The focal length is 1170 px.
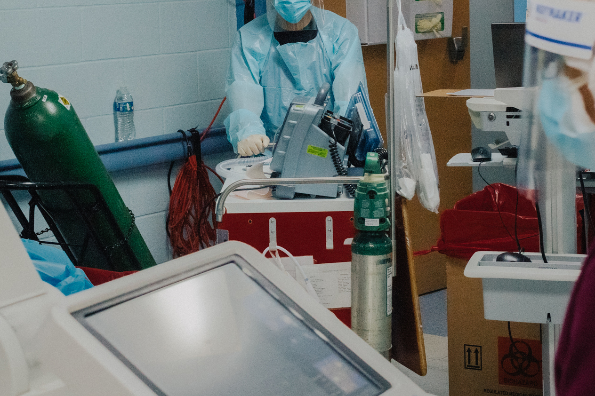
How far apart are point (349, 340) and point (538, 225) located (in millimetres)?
1645

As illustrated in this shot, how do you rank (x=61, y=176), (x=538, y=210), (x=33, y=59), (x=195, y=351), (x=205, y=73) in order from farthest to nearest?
(x=205, y=73)
(x=33, y=59)
(x=61, y=176)
(x=538, y=210)
(x=195, y=351)

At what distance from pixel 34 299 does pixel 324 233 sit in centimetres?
193

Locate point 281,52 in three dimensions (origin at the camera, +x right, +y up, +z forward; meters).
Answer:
(-0.06, 0.53, 4.25)

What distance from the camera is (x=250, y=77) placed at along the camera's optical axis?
4311mm

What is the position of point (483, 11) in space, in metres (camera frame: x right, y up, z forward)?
(1.04, 1.04, 6.53)

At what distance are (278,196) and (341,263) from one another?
31 centimetres

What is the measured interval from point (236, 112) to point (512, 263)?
1716 millimetres

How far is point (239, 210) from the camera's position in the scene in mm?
3510

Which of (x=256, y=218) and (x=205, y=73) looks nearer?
(x=256, y=218)

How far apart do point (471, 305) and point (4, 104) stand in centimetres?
168

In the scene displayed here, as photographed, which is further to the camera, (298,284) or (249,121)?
(249,121)

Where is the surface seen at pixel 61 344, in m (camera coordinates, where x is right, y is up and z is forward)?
(-0.26, -0.16, 1.28)

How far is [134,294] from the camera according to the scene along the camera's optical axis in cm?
141

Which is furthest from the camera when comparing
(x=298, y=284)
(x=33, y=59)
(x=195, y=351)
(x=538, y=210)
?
(x=33, y=59)

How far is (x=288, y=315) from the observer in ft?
5.08

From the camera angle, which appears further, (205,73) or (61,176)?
(205,73)

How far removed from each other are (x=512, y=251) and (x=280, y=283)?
1.46 metres

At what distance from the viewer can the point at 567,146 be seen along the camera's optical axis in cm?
121

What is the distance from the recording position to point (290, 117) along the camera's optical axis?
136 inches

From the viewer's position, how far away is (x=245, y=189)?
12.2ft

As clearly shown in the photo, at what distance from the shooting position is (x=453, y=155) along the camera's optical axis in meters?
4.78

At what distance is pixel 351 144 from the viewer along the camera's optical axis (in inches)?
134
